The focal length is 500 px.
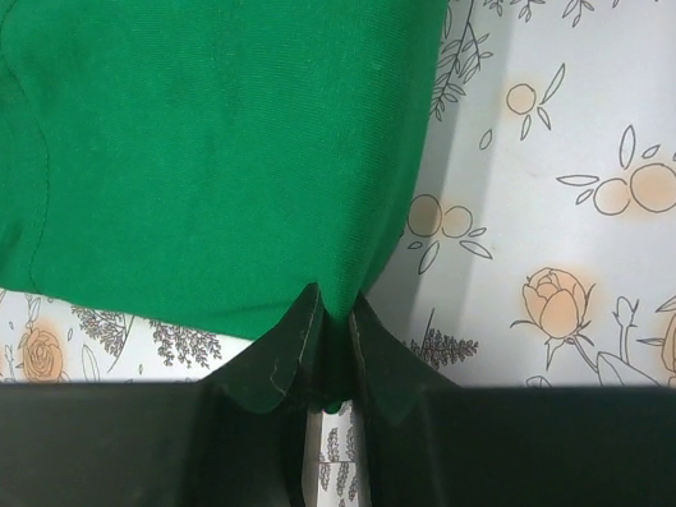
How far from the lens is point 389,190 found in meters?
0.14

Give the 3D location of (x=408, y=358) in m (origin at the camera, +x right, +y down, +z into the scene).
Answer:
(0.013, 0.019, 0.091)

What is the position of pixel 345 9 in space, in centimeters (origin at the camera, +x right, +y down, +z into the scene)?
(0.2, -7.0, 14.0)

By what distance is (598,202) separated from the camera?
132 millimetres

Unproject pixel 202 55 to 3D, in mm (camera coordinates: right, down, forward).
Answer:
(-48, -70, 175)

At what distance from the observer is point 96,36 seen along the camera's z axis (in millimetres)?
194

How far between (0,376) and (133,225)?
11.4 cm

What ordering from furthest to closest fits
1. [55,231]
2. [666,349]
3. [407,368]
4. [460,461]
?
[55,231] → [666,349] → [407,368] → [460,461]

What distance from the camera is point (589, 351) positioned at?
0.440ft

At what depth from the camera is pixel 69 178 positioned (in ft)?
0.67

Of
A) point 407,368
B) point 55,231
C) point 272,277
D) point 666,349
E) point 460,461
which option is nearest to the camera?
point 460,461

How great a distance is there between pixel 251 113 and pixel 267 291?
60 mm

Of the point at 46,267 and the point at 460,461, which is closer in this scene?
the point at 460,461

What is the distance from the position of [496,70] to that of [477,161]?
0.087ft

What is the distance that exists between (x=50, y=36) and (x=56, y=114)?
31 mm

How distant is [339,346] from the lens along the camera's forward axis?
13.0 cm

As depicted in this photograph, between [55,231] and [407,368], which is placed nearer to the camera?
[407,368]

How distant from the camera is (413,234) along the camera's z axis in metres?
0.15

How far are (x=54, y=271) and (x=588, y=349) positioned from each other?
20.0 cm

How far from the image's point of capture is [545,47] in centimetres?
13.7

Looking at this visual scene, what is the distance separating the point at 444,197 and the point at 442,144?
1.6cm

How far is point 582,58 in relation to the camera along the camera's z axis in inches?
5.23

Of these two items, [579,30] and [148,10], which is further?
[148,10]
